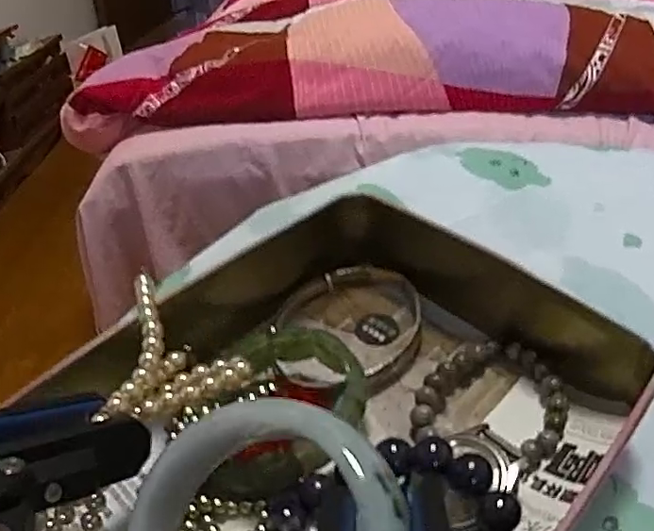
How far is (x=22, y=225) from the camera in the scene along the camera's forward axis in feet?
5.375

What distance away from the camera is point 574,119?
2.461 ft

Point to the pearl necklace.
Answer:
[177, 383]

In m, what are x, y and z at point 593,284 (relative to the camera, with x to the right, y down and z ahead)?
(0.129, 0.006, 0.260)

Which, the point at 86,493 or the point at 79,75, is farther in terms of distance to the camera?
the point at 79,75

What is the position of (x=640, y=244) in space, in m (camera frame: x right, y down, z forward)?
(0.167, -0.016, 0.280)

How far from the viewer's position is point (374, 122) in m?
0.768

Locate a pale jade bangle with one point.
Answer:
(243, 430)

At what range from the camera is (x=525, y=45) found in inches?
29.27

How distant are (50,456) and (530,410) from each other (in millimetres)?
167

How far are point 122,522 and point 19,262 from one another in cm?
153.1

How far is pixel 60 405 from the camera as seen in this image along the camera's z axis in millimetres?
148

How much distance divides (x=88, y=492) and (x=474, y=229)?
0.229 metres

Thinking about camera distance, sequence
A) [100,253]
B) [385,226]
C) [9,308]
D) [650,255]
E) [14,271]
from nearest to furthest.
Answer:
[385,226] → [650,255] → [100,253] → [9,308] → [14,271]

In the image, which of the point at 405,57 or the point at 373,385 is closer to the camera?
the point at 373,385

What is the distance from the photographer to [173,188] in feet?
2.646

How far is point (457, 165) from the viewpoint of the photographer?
0.346 m

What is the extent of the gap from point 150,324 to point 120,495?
0.204ft

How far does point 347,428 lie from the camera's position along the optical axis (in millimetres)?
130
